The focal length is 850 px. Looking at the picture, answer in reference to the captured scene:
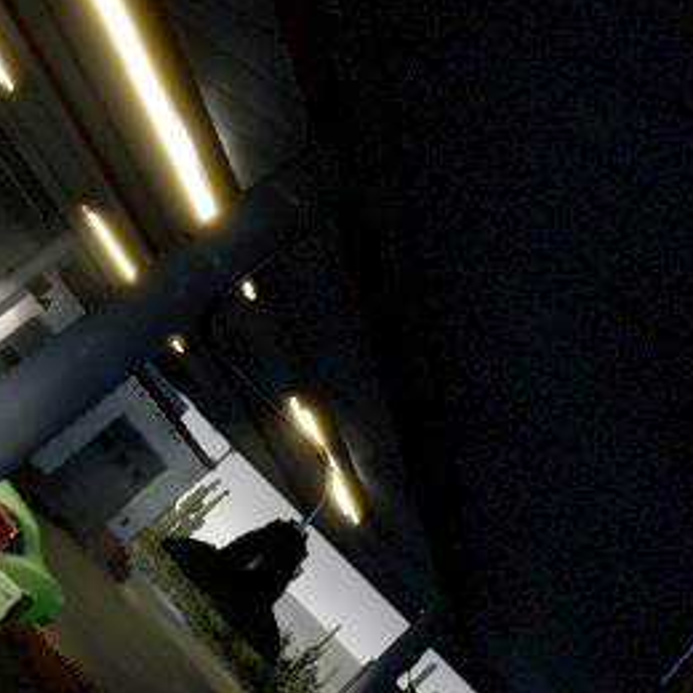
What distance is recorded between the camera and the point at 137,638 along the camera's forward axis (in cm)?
2155

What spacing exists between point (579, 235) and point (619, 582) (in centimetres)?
281

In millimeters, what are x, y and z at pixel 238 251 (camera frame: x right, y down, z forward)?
(-382, -347, 3184)

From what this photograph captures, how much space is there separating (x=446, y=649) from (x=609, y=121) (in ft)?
35.3

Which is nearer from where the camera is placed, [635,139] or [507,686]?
[635,139]

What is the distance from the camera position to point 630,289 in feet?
9.13

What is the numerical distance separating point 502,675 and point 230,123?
340 inches

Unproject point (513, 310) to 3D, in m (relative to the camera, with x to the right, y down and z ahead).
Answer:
(0.72, -0.15, 3.57)

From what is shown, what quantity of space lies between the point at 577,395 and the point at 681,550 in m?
0.96

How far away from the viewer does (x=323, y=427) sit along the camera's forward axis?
809 cm

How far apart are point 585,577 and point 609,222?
3.32 m

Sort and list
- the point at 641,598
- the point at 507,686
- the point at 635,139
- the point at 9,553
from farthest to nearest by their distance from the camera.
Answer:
the point at 507,686 → the point at 9,553 → the point at 641,598 → the point at 635,139

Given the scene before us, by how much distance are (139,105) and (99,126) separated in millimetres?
1042

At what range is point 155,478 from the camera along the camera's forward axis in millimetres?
25413

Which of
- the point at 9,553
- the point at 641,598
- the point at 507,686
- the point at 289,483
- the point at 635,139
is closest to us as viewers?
the point at 635,139

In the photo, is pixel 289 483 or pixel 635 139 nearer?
pixel 635 139

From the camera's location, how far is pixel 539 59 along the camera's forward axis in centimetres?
238

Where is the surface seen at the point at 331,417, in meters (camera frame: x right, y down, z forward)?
(-0.10, 0.67, 8.03)

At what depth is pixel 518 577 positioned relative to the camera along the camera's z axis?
665 cm

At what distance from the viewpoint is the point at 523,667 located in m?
9.25

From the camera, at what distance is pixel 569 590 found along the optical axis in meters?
5.79

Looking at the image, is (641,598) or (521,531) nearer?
(641,598)

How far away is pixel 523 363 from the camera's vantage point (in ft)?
12.6
